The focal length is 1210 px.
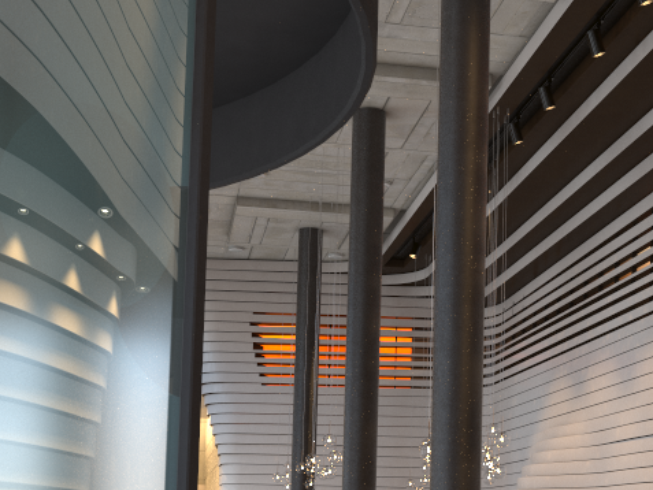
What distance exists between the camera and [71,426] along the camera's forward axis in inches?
71.7

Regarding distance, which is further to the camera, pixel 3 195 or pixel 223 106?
pixel 223 106

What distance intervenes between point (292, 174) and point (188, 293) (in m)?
14.8

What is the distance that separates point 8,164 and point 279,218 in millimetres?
16671

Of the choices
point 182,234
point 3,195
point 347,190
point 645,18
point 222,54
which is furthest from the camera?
point 347,190

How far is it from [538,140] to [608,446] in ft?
12.7

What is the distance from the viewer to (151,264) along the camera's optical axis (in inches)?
78.0

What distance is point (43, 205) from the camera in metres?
1.85

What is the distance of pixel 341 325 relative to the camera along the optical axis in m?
21.7

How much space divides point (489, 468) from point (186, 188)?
426 inches

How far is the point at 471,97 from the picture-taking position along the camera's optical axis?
30.1ft

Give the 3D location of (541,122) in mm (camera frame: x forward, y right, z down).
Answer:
(13859, 2415, -1354)

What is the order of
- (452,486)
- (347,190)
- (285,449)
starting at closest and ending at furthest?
1. (452,486)
2. (347,190)
3. (285,449)

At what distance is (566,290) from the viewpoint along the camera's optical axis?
57.1 feet

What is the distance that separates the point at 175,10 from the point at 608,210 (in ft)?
44.7

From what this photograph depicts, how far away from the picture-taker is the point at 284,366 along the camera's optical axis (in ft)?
75.2

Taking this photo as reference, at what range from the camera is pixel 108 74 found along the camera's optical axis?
1.98m

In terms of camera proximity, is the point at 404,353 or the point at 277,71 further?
the point at 404,353

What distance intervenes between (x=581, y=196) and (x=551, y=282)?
3.16 metres

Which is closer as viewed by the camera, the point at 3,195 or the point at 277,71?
the point at 3,195

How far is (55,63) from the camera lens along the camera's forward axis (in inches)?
75.4

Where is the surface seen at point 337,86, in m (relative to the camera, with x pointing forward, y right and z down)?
(3.63, 0.03, -0.45)

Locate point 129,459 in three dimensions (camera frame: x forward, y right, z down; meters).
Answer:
(1.89, -0.31, 0.34)
